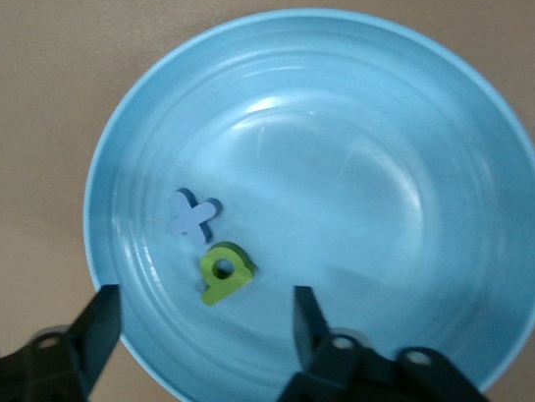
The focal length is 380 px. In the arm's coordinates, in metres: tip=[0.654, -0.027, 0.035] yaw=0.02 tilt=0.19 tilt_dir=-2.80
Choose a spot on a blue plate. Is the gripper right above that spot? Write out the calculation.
Blue plate: pixel (369, 168)
Spot straight below the gripper: (219, 285)
Gap right in the image ≈ 0.070 m
Gap up in the image ≈ 0.060 m
Image right, in the arm's axes = (cos(yaw), sin(yaw)) = (cos(0.02), sin(0.02)) = (1.000, 0.020)
Image up, in the arm's axes = (-sin(yaw), cos(yaw)) = (-0.020, 1.000)
Move = gap right × image right + gap up × image up = 0.070 × (1.000, 0.020) + 0.060 × (-0.020, 1.000) = (0.069, 0.061) m
New position = tip + move = (0.654, -0.027) + (0.069, 0.061) = (0.723, 0.034) m
Distance to move = √(0.069² + 0.061²) = 0.092 m
Lined up (within 0.02 m)? 0.092 ≥ 0.02, so no
